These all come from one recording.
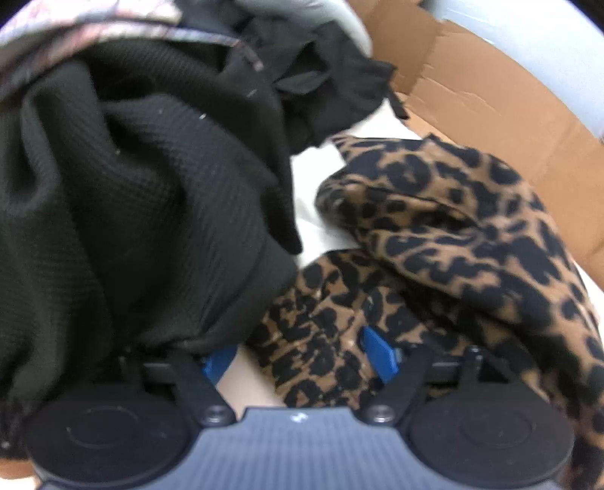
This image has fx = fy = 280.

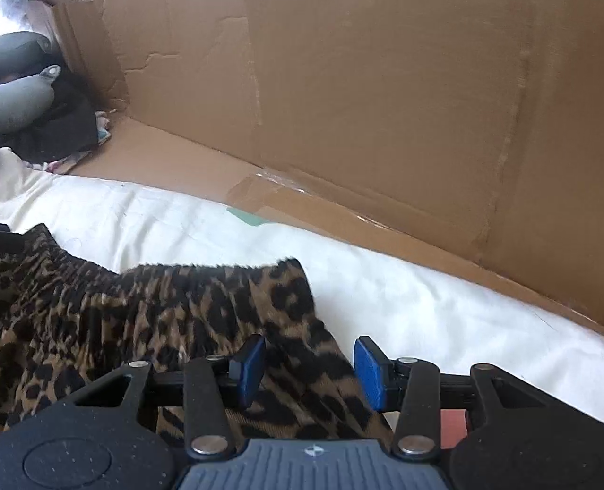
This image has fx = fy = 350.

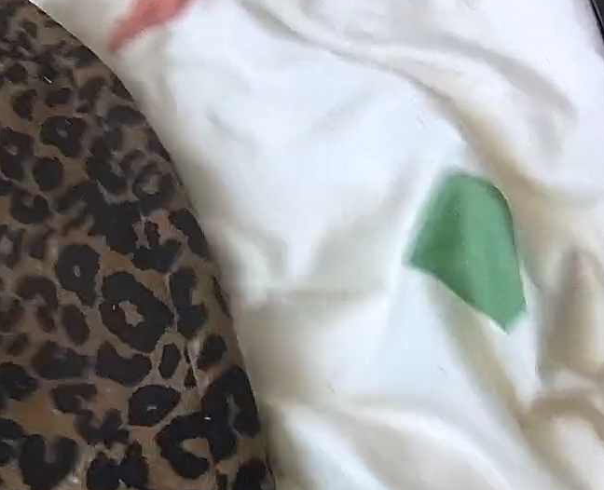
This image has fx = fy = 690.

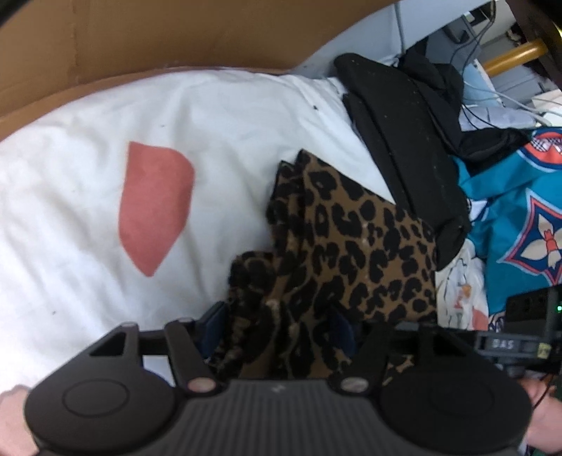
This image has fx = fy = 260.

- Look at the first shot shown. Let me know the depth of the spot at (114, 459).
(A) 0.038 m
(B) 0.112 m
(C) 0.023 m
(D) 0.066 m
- A
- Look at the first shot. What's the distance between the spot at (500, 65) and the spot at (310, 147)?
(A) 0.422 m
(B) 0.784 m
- A
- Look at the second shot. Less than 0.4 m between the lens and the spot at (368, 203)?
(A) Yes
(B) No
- A
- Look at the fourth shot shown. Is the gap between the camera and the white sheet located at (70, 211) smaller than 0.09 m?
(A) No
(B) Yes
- A
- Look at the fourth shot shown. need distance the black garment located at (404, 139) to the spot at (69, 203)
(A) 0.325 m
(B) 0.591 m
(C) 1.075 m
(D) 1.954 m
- A
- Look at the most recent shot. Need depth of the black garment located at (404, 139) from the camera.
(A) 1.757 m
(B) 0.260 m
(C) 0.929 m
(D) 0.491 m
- B
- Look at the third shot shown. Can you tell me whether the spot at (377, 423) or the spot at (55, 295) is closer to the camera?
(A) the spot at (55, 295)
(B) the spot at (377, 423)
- B
